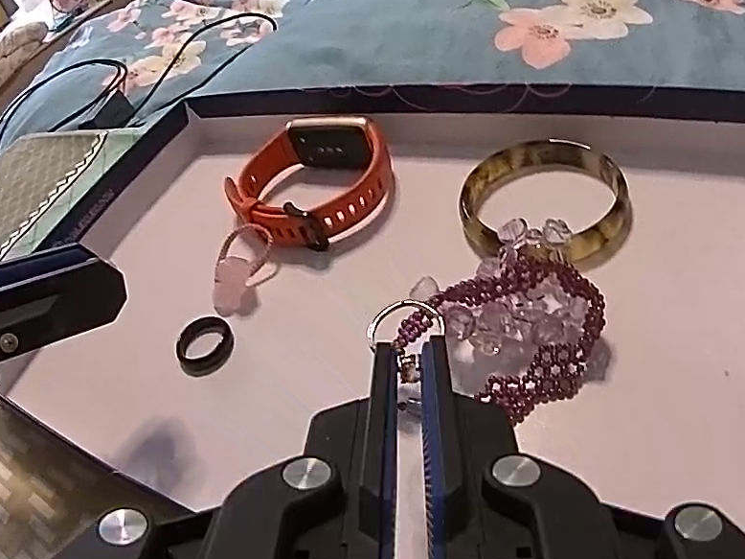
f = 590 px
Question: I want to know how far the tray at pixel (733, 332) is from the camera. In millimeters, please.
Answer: 153 millimeters

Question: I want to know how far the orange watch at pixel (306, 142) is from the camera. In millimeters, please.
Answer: 257 millimeters

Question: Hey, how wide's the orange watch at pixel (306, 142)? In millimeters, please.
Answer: 61 millimeters

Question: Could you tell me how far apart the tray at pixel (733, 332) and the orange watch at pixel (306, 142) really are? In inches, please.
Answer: 7.4 inches

